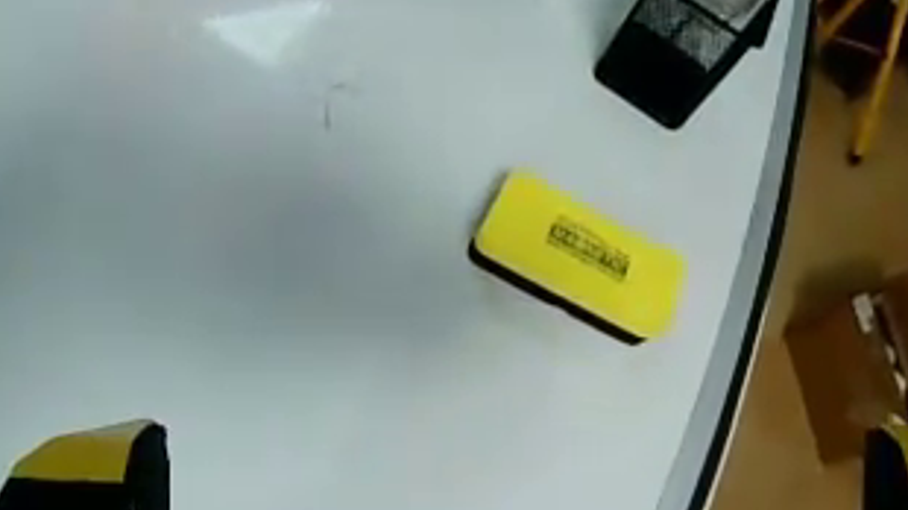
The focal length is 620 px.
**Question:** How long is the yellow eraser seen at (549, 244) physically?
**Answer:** About 11.0 cm

